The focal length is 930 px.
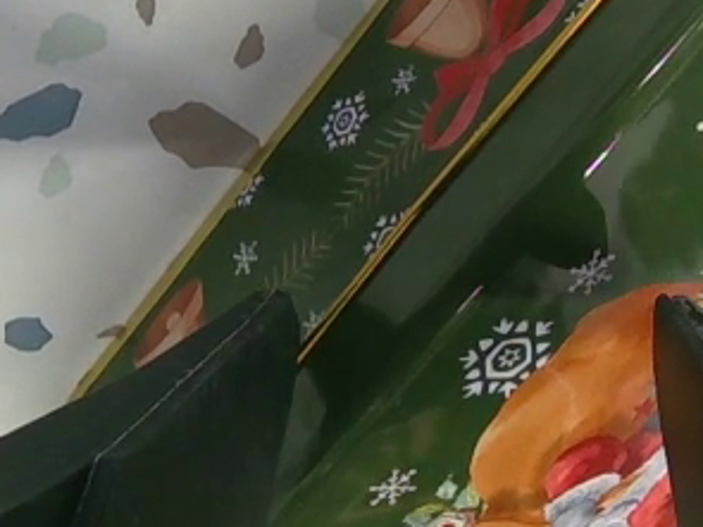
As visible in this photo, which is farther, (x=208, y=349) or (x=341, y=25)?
(x=341, y=25)

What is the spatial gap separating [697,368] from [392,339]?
0.169 ft

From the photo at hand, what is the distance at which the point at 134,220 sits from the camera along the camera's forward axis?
0.606 feet

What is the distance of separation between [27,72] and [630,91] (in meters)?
0.095

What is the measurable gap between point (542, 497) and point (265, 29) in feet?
0.342

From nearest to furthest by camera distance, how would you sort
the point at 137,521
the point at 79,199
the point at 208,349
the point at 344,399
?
1. the point at 137,521
2. the point at 208,349
3. the point at 344,399
4. the point at 79,199

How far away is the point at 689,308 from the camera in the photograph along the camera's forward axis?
0.130 metres

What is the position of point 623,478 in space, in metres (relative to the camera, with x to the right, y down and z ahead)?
(0.057, 0.045, 0.195)

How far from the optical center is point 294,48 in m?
0.173

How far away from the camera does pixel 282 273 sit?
0.171m

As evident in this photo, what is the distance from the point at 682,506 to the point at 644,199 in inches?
1.86

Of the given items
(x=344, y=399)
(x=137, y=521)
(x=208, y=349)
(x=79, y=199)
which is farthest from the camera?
(x=79, y=199)

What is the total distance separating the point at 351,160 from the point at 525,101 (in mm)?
37

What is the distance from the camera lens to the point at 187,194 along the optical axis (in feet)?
0.608

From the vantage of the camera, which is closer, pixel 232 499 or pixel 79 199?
pixel 232 499

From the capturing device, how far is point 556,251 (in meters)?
0.143

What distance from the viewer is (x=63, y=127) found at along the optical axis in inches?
6.53

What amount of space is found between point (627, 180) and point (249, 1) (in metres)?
0.073

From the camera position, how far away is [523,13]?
146 millimetres

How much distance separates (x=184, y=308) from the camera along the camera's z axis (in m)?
0.189

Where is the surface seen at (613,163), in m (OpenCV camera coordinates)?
(0.039, -0.015, 0.135)

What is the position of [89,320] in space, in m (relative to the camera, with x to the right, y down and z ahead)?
(-0.050, 0.011, 0.197)

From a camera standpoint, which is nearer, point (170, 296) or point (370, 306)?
point (370, 306)
